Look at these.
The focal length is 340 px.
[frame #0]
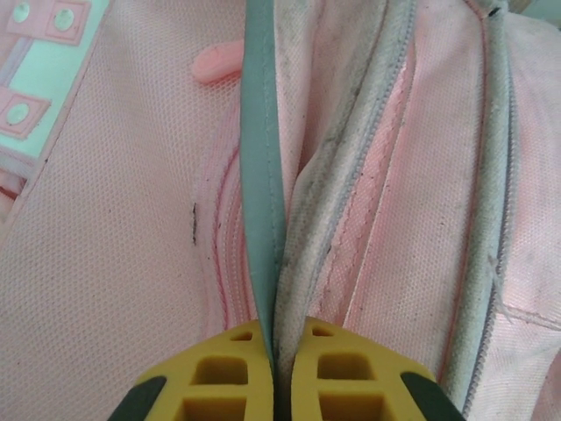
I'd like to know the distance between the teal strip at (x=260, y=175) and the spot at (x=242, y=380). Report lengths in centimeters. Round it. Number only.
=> 5
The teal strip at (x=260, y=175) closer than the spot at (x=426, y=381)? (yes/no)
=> no
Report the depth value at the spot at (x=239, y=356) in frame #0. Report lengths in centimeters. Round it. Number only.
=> 7
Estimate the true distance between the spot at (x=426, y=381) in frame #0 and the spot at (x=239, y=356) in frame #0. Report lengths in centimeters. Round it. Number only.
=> 4
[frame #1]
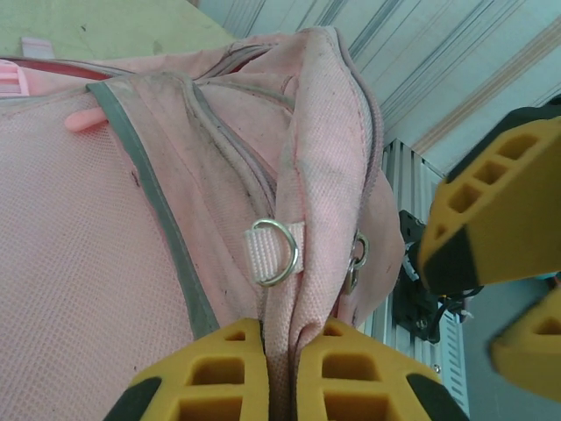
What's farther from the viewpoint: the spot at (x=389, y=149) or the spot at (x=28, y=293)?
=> spot at (x=389, y=149)
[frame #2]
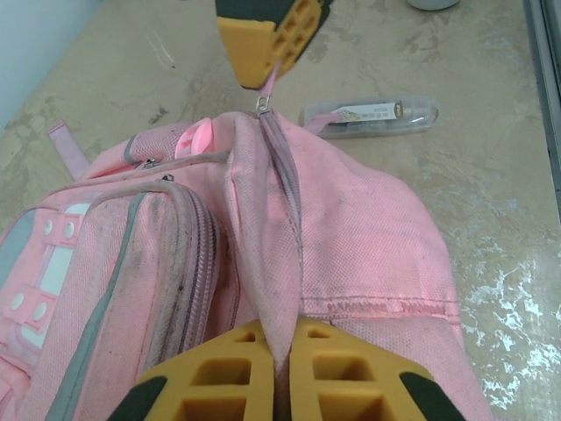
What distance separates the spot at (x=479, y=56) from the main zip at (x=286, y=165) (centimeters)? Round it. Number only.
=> 38
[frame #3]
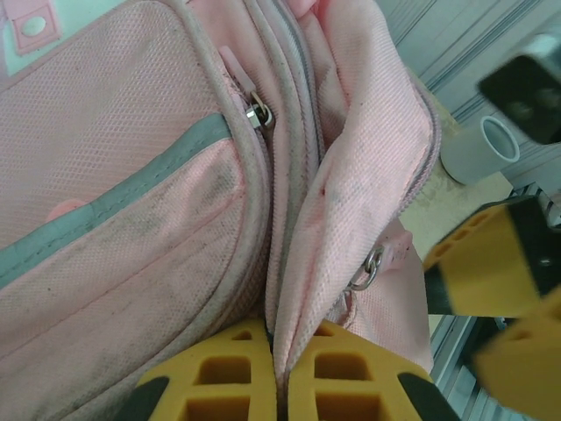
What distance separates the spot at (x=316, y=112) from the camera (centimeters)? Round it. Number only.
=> 9
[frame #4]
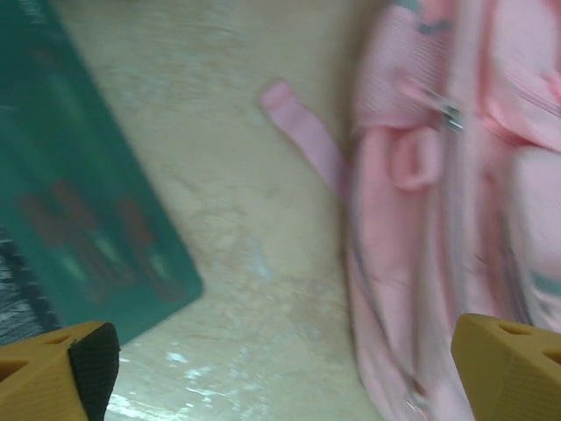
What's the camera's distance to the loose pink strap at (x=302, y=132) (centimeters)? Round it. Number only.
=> 25
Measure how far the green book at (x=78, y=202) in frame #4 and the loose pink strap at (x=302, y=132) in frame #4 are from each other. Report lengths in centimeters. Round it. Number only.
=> 15
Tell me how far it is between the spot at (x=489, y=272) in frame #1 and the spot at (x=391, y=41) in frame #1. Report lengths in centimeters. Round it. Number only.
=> 57
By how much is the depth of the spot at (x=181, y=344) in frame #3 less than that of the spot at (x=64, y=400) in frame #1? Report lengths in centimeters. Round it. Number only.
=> 8
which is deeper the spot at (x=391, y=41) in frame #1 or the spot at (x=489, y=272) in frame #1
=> spot at (x=391, y=41) in frame #1
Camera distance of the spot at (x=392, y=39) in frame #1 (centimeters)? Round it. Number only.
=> 58
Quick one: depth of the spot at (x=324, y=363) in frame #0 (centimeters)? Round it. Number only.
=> 7
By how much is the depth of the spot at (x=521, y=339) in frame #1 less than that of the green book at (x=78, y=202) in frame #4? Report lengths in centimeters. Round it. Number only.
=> 10
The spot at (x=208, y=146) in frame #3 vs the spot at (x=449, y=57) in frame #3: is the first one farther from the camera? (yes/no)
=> no
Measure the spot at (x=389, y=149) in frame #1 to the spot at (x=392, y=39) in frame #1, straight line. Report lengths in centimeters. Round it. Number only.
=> 20
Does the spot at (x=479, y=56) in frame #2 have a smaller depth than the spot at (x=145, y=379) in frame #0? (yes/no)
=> no
